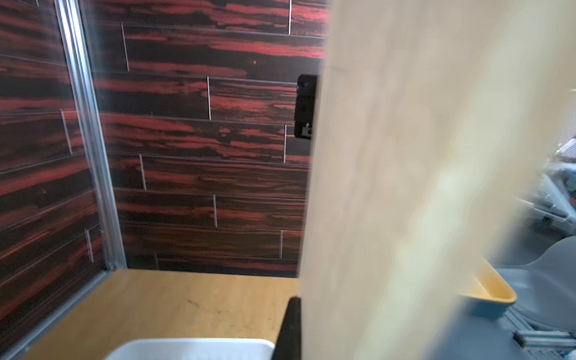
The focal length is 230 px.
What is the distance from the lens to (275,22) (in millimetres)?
599

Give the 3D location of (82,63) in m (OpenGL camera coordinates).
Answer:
(-0.550, 0.293, -0.625)

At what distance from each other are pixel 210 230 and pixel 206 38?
54.0 centimetres

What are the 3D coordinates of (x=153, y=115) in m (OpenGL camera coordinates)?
(-0.391, 0.175, -0.673)

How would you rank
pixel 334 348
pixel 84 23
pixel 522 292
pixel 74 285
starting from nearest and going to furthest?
pixel 334 348 < pixel 84 23 < pixel 74 285 < pixel 522 292

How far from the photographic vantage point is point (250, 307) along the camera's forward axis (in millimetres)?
656

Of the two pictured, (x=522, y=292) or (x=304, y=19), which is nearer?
(x=304, y=19)

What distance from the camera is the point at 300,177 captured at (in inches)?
28.32

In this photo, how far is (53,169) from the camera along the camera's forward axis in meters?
0.598

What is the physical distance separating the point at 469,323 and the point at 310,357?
78.4 cm

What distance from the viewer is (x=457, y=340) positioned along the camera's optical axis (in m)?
0.568

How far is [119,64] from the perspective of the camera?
2.090 ft

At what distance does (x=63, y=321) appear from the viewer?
0.599 meters

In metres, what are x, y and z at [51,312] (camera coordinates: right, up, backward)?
(-0.618, -0.323, -0.617)

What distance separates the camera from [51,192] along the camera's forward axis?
595mm

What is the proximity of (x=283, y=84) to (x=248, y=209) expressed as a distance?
379mm

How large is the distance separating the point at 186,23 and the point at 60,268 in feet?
2.303

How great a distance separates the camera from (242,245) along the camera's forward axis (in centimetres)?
78.7

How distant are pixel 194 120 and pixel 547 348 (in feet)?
3.627

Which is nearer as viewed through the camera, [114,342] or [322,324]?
[322,324]

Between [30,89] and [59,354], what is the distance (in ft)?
1.845

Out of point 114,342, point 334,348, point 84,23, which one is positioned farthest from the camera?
point 84,23

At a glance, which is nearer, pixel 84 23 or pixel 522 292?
pixel 84 23
